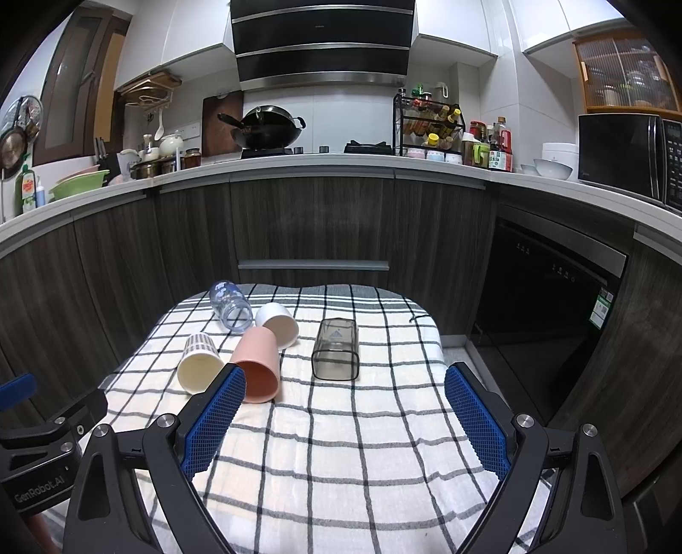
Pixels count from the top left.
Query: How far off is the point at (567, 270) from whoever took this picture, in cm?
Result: about 48.6 cm
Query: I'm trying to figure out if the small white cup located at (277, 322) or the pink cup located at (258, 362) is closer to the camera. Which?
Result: the pink cup
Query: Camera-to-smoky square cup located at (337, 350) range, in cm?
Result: about 43.8 cm
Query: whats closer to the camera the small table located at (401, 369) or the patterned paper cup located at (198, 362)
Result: the patterned paper cup
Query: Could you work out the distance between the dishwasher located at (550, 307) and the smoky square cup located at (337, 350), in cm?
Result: about 59.9 cm
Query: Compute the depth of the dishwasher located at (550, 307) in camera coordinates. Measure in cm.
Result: about 56.3 cm
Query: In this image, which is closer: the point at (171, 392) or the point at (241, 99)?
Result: the point at (171, 392)
